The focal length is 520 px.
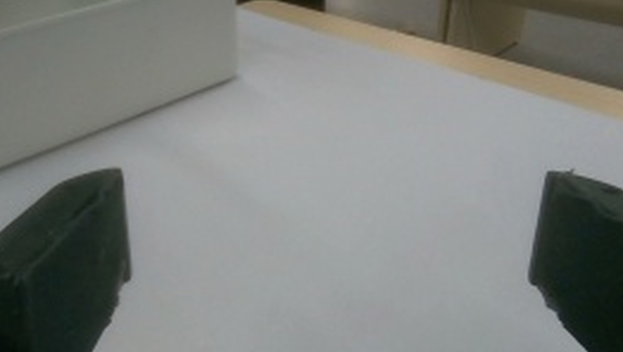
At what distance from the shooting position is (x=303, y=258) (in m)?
0.274

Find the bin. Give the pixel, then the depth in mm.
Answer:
[34, 65], 327 mm

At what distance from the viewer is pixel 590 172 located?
33.3 centimetres

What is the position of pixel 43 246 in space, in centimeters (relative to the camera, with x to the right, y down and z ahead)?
(-3.7, 1.0, 6.9)

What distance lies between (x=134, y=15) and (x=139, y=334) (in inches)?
9.10

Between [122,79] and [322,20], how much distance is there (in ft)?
1.061

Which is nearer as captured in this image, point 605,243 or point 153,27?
point 605,243

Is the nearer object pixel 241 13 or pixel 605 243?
pixel 605 243

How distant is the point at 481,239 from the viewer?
0.285 m

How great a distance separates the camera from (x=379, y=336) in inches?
9.22

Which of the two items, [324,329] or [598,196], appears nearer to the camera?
[598,196]

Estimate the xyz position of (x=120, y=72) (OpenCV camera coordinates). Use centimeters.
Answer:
(-14.2, -7.7, 37.2)

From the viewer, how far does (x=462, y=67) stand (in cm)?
50.9

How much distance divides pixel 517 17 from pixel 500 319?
7.063 feet

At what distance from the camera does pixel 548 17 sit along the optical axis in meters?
2.416

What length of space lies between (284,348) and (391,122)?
210 millimetres

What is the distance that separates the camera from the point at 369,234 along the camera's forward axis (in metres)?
0.290

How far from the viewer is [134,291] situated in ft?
0.842
